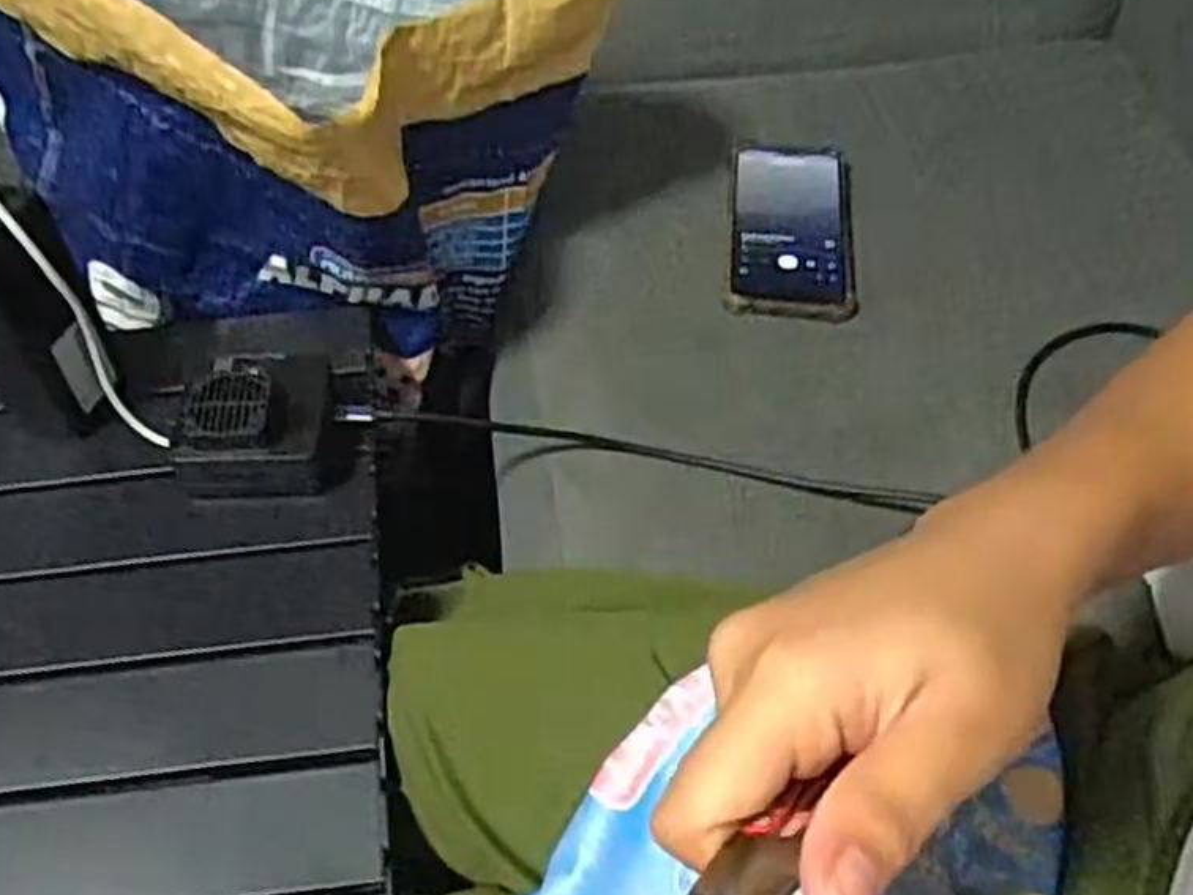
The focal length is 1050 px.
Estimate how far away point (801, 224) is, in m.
0.699
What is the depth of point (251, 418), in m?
0.529
